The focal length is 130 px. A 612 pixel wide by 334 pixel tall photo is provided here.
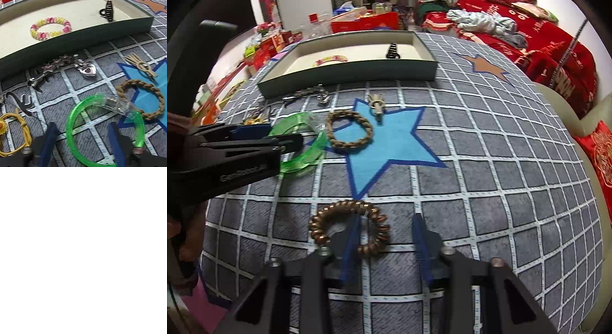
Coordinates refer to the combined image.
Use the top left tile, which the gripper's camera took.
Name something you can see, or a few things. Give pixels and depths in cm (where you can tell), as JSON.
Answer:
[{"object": "translucent green bangle", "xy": [80, 137]}, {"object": "star-studded silver clip", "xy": [46, 68], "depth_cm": 15.8}, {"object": "braided brown ring", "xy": [142, 99]}, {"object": "tan hair clip", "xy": [141, 66], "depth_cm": 16.7}, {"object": "shallow green tray", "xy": [72, 47], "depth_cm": 17.5}, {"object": "pink-and-yellow beaded bracelet", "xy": [50, 28]}]

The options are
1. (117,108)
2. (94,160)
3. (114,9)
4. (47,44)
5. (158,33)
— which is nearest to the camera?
(94,160)

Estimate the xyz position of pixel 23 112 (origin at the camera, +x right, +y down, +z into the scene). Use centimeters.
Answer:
(-6.7, 3.1, 13.3)

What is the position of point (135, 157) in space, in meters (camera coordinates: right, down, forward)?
(0.032, 0.046, 0.069)

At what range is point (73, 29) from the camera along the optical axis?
213 mm

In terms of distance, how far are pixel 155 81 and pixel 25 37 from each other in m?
0.217

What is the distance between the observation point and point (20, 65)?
0.155 m

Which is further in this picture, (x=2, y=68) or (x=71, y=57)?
(x=71, y=57)

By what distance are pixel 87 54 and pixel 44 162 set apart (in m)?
0.148

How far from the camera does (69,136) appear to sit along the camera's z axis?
0.374 ft

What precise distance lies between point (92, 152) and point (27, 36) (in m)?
0.206

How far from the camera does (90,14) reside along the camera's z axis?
0.247 metres

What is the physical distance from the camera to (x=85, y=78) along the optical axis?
16.0cm

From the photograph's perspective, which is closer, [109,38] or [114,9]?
[109,38]

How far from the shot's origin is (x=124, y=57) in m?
0.179

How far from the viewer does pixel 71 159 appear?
107 millimetres

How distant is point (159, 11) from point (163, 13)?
0.013 metres

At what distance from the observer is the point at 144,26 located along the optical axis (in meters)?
0.204
